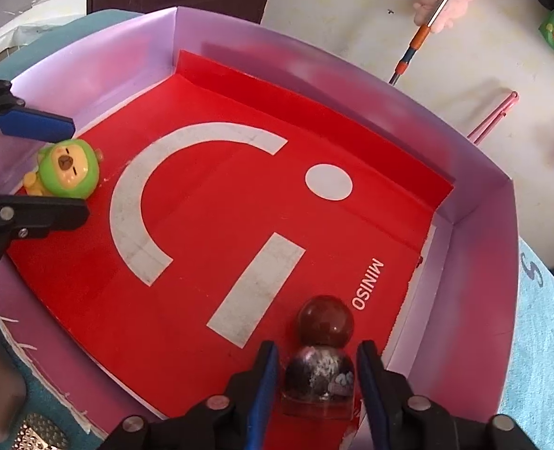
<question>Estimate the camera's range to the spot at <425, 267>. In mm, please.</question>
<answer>~169 mm</answer>
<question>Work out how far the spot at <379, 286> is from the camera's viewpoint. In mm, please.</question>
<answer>~155 mm</answer>
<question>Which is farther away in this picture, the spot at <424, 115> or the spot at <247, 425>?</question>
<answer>The spot at <424, 115></answer>
